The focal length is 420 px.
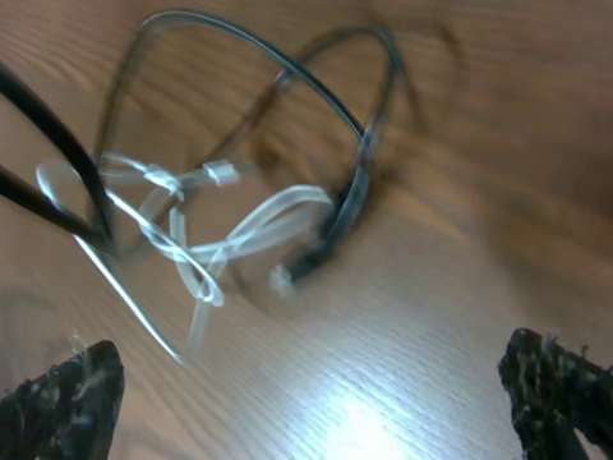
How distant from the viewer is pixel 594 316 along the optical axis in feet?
0.55

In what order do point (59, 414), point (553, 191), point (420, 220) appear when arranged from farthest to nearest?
1. point (420, 220)
2. point (553, 191)
3. point (59, 414)

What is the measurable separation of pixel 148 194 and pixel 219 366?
140 millimetres

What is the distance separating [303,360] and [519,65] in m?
0.18

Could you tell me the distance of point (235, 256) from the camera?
0.860 ft

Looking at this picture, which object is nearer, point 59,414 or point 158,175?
point 59,414

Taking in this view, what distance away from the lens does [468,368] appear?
0.19 m

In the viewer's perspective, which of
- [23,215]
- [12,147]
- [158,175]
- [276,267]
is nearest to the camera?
[276,267]

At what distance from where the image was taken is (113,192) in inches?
13.18

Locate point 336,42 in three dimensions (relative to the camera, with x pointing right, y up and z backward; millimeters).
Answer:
(18, 113, -248)

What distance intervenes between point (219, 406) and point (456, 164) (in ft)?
0.64

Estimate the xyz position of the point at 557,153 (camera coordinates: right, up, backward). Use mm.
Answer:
(110, 33, -182)

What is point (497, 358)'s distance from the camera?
0.594ft

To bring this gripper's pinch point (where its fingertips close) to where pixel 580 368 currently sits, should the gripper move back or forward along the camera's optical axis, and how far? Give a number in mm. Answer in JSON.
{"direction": "back", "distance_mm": 19}

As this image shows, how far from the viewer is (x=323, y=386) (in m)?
0.22

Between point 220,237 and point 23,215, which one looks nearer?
point 220,237

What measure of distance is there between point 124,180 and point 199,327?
0.467ft

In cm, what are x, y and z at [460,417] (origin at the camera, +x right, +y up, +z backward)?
(6.9, -8.3, -18.4)

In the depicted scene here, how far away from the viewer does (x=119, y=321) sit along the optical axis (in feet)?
1.01

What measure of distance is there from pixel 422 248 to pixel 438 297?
0.03 meters

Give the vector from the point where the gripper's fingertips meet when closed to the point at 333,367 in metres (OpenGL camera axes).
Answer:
(0.015, -0.038, -0.123)

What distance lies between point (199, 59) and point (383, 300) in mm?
224

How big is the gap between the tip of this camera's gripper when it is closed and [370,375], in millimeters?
123

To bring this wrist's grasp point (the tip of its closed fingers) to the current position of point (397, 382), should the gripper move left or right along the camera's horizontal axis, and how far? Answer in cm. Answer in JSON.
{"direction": "right", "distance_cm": 4.5}

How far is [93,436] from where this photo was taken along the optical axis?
0.290ft

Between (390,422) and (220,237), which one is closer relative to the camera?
(390,422)

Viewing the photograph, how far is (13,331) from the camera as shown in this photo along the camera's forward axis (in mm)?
377
